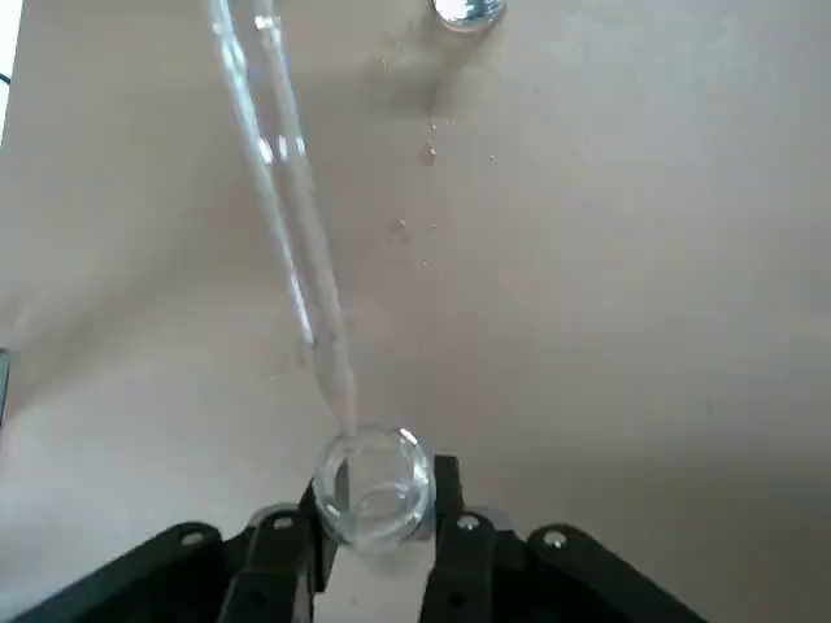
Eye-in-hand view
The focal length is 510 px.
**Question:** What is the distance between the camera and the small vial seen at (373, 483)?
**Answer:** 134 millimeters

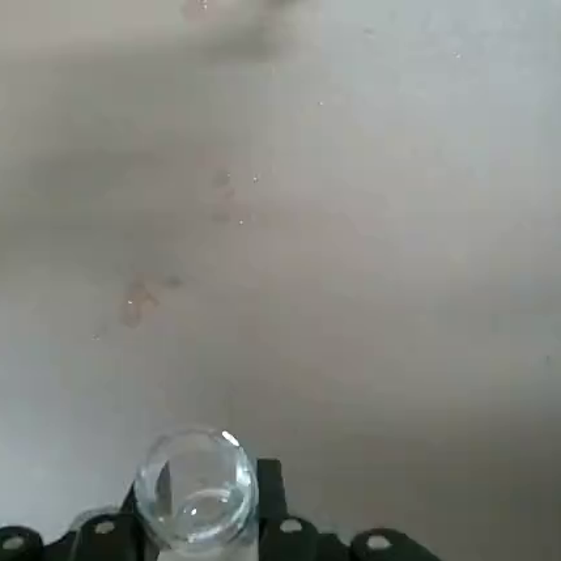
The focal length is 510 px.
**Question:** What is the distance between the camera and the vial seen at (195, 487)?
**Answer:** 130 millimeters

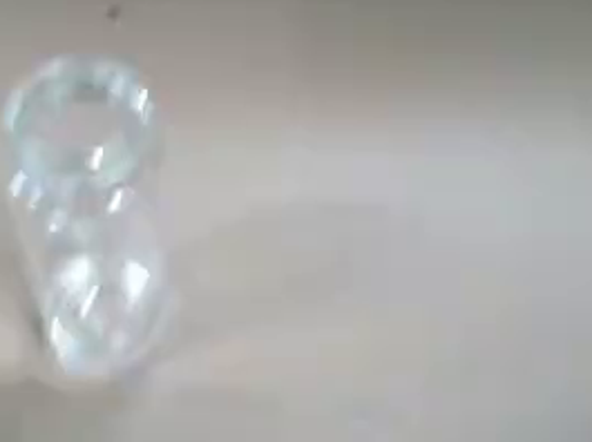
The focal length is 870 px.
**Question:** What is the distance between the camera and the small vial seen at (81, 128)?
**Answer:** 193 millimeters

